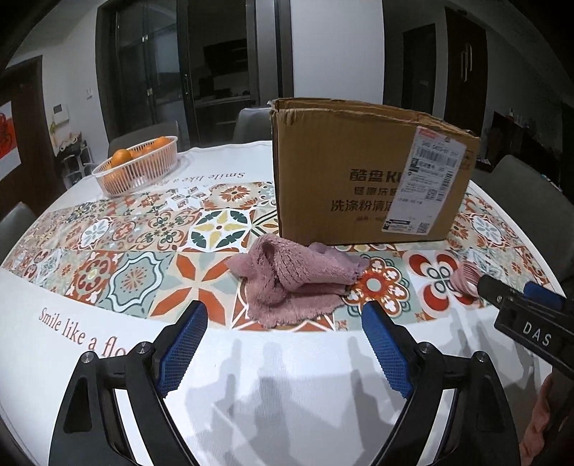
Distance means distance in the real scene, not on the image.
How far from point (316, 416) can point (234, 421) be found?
5.9 cm

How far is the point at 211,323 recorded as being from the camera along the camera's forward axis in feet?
0.59

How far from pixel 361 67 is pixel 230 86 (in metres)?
2.70

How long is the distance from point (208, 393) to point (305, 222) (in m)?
0.18

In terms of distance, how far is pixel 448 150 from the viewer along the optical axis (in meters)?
0.16

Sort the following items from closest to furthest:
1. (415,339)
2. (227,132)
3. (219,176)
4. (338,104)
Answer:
(415,339)
(338,104)
(219,176)
(227,132)

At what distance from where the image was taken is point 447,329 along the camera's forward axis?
156mm

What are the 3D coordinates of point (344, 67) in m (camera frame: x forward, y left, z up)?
(1.005, -0.370, 1.094)

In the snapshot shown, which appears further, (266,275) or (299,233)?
(299,233)

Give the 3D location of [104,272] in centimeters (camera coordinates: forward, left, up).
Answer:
(22.7, 24.7, -4.0)

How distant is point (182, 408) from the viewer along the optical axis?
0.392ft

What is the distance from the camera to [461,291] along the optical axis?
0.19m

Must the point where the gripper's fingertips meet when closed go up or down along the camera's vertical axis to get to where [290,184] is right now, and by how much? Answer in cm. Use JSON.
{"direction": "up", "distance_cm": 8.9}

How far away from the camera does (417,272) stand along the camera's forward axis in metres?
0.21

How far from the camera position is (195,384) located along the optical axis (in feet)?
0.45

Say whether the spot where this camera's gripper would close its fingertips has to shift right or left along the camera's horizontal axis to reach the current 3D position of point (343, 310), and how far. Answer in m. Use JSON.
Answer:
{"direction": "right", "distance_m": 0.053}

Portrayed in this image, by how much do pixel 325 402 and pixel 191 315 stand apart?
114mm

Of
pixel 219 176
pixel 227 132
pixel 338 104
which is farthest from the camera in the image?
pixel 227 132

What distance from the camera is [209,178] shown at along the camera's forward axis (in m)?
0.43

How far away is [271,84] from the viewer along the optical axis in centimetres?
121.6

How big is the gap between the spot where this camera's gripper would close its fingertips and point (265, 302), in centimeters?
5.4

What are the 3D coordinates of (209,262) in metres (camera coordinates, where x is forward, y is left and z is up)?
(0.239, 0.084, -0.022)

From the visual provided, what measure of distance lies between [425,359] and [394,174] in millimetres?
177

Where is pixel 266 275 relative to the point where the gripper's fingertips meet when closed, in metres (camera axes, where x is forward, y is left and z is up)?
(0.044, 0.014, 0.010)

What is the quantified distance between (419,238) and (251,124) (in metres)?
0.60

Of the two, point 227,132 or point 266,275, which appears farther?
point 227,132

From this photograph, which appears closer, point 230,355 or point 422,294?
point 230,355
